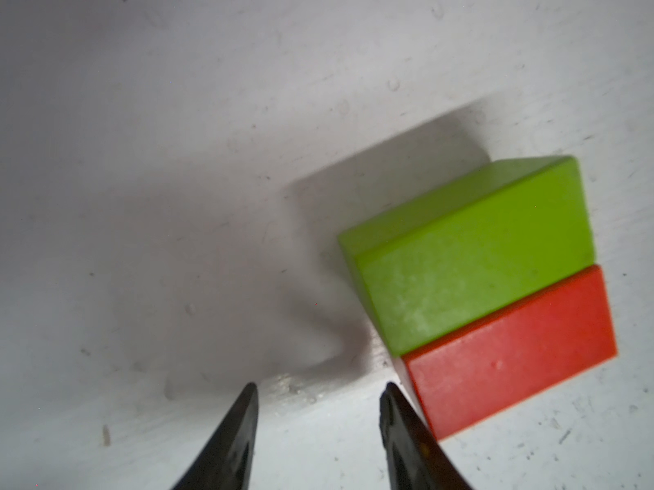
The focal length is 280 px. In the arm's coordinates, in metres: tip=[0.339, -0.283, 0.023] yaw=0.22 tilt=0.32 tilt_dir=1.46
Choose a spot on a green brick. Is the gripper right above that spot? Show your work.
Green brick: pixel (444, 259)
Where the gripper would land: (316, 376)
Error right in the image ≈ 0.029 m
Error up in the image ≈ 0.049 m
Image right, in the arm's axes = (cos(yaw), sin(yaw)) = (cos(0.22), sin(0.22)) = (0.976, 0.218)
Image up, in the arm's axes = (-sin(yaw), cos(yaw)) = (-0.218, 0.976)
Move = error right × image right + error up × image up = 0.029 × (0.976, 0.218) + 0.049 × (-0.218, 0.976) = (0.018, 0.054) m
New position = tip + move = (0.339, -0.283) + (0.018, 0.054) = (0.357, -0.229) m
Length of the move = √(0.018² + 0.054²) = 0.057 m
Lined up (within 0.02 m)? 0.057 ≥ 0.02, so no
